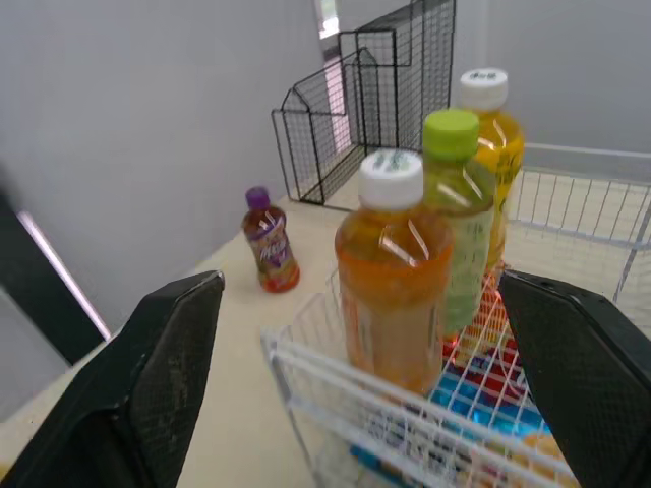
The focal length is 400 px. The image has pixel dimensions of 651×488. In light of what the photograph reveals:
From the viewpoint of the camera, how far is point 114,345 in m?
0.066

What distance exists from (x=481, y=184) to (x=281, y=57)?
2.641 ft

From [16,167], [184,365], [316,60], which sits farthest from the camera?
[316,60]

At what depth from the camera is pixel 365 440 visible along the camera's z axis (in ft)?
0.783

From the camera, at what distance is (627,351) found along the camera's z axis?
0.062m

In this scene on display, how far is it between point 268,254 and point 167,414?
0.457 meters

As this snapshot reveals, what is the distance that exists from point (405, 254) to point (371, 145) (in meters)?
0.784

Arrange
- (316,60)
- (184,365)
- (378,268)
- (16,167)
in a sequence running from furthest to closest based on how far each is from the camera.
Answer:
(316,60), (16,167), (378,268), (184,365)

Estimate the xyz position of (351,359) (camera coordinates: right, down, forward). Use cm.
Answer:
(1.5, 7.0, 24.9)

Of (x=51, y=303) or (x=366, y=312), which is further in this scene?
(x=51, y=303)

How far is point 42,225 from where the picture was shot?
0.603m

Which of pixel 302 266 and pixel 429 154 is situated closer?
pixel 429 154

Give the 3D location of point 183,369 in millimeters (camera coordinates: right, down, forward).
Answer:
(-26, 23, 74)

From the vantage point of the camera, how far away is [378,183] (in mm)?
176

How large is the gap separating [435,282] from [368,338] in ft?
0.167

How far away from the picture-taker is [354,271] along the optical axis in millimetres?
195

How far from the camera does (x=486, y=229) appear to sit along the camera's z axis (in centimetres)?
22.9

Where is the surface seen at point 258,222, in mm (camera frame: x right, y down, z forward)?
(-86, -30, 505)

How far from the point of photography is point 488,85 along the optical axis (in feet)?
0.811

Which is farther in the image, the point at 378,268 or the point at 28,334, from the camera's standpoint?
the point at 28,334

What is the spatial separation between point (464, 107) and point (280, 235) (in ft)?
1.003

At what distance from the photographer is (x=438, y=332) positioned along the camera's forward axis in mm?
218
